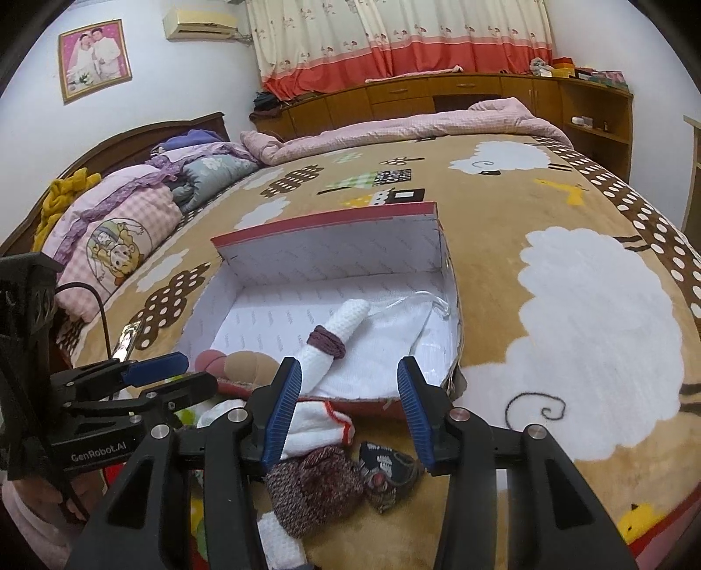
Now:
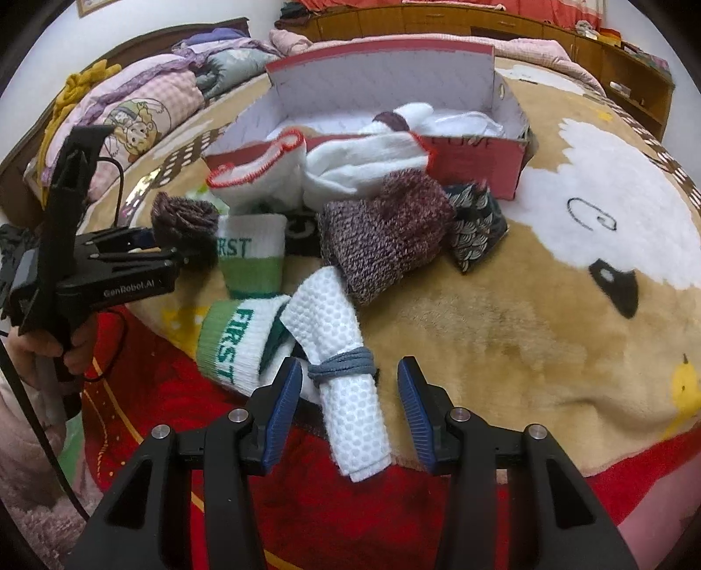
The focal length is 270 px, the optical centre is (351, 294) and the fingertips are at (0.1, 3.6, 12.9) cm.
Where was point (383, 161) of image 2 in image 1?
[305, 433]
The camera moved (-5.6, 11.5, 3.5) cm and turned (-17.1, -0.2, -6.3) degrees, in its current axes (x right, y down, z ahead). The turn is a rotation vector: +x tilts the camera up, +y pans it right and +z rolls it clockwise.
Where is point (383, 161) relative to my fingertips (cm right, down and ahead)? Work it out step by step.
Same point in image 1: (305, 433)
Lens distortion: too large to triangulate
Estimated depth ~ 14.5 cm
Right of the camera ~ 1.9 cm
Down from the camera ~ -7.9 cm
Offset = (right, down, depth) - fingertips = (1.9, -7.9, 14.5) - (0.1, 3.6, 12.9) = (1.8, -11.5, 1.6) cm
Between the fingers? no
